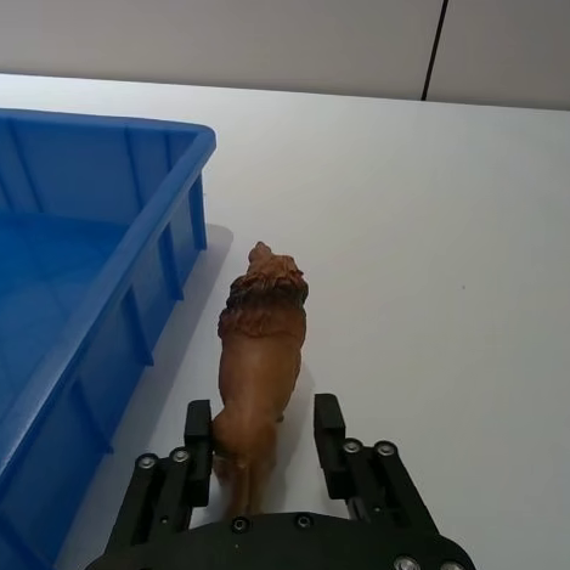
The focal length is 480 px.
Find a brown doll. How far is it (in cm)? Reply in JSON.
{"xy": [260, 334], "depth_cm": 17.2}
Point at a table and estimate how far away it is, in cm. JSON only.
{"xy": [470, 243], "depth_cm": 30.9}
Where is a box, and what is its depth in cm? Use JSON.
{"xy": [46, 119], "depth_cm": 27.6}
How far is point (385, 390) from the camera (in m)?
0.23
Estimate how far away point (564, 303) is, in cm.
26.8
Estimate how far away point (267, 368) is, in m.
0.17
